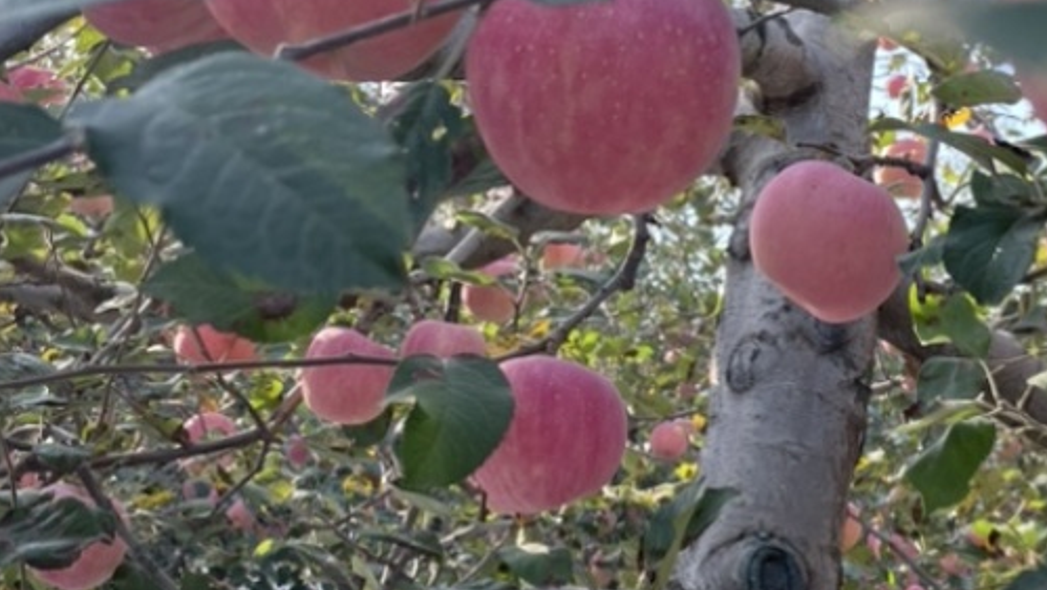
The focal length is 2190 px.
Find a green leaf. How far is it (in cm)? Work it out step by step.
Position in the image: (261, 173)
Edge pixels: (84, 108), (408, 240)
Span in the image = √((408 - 84)² + (240 - 108)²) = 350 px
Actual span ≈ 8.6 cm
Depth = focal length × actual span / span in the image = 2190 × 8.6 / 350 = 53.8 cm
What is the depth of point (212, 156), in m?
0.539
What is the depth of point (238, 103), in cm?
55.1
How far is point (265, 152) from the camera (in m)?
0.540
